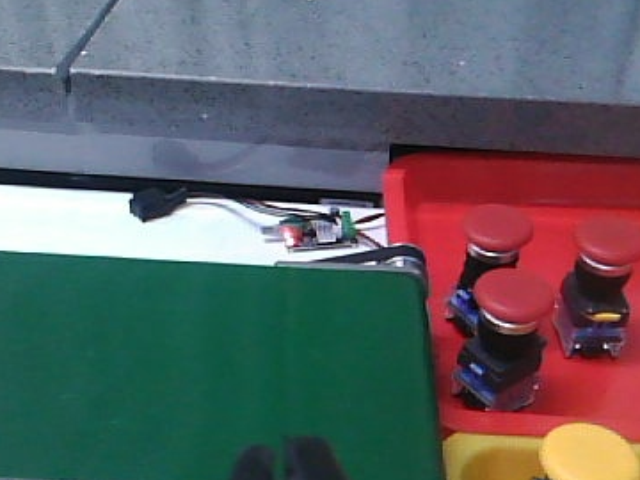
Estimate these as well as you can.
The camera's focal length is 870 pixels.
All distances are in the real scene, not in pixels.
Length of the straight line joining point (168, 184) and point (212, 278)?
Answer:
21.3 centimeters.
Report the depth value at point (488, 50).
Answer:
63.1 centimeters.
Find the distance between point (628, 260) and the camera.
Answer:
45.5 centimeters.
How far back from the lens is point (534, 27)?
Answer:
67.0 centimeters.
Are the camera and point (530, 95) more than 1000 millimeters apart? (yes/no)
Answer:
No.
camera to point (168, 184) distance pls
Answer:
63.7 centimeters.
